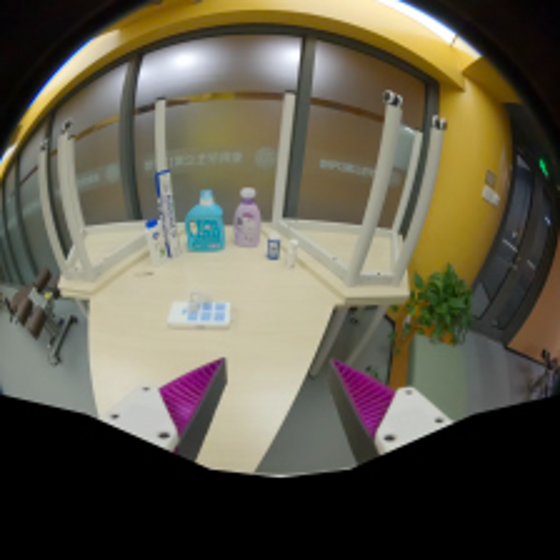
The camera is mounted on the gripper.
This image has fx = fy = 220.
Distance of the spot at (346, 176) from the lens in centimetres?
115.2 centimetres
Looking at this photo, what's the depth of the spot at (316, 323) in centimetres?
70.3 centimetres
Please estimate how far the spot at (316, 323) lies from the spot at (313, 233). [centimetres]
60.3 centimetres
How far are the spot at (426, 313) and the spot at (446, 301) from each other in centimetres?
16.7 centimetres
